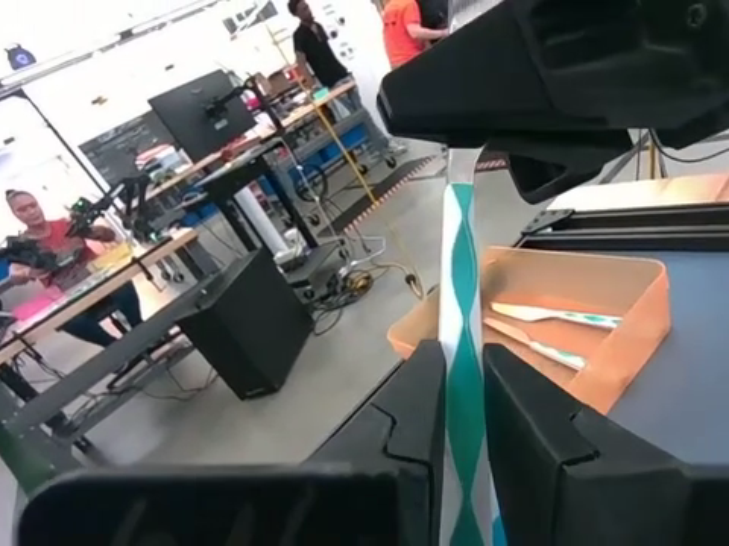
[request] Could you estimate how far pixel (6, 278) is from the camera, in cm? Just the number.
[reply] 319.9
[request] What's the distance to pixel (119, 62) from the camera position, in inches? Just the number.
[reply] 187.3
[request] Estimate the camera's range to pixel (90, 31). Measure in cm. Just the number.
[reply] 470.2
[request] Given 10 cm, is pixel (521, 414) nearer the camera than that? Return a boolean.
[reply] True
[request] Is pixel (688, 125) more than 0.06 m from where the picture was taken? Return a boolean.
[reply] True
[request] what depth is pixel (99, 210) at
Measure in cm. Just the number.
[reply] 334.6
